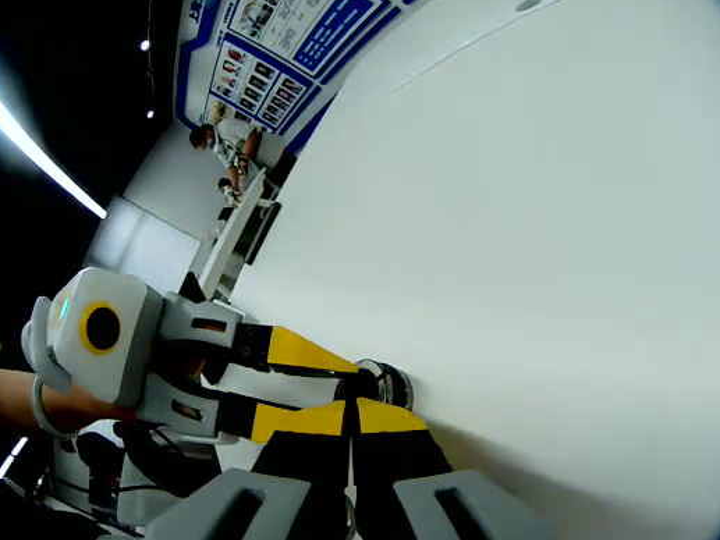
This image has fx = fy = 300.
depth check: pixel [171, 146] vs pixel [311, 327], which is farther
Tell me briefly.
Pixel [171, 146] lies farther out.
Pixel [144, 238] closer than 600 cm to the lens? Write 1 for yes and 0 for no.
1
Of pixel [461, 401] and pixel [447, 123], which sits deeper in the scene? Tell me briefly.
The more distant is pixel [447, 123].
